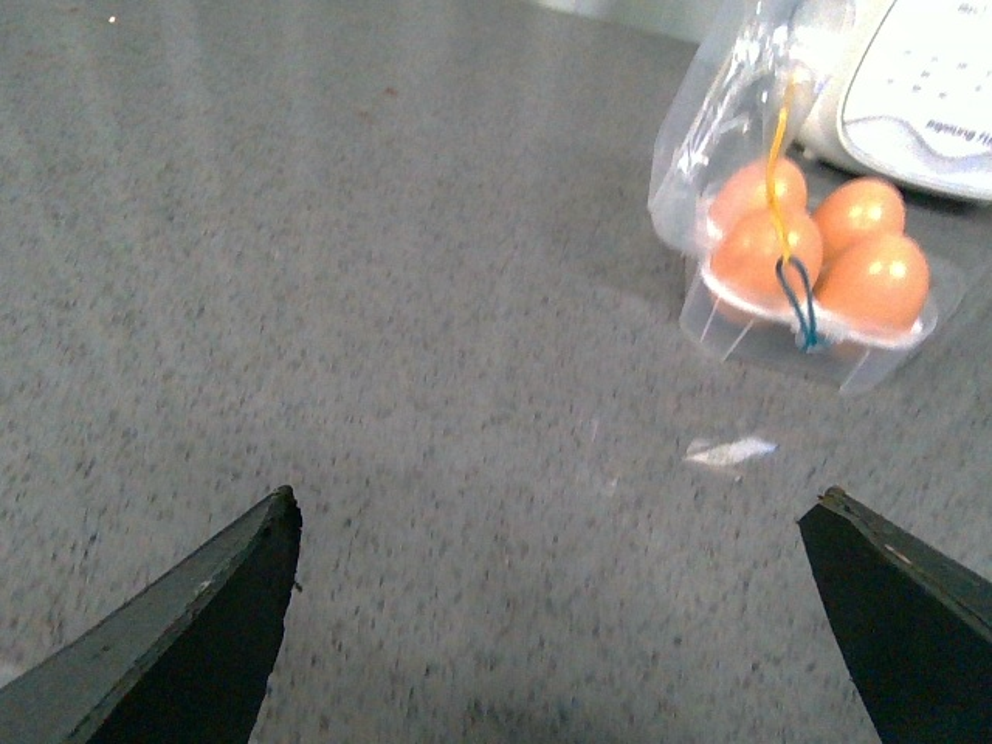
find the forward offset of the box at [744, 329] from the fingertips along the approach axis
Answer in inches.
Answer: 6.2
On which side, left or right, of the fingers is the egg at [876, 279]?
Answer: right
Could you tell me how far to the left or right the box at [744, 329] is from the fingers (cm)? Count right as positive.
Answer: +9.6
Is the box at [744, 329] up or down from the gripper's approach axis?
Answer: down
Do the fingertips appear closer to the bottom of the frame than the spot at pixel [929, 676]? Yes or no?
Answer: No
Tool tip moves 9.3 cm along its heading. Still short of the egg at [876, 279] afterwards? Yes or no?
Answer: Yes
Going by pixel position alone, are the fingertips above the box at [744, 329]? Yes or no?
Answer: No
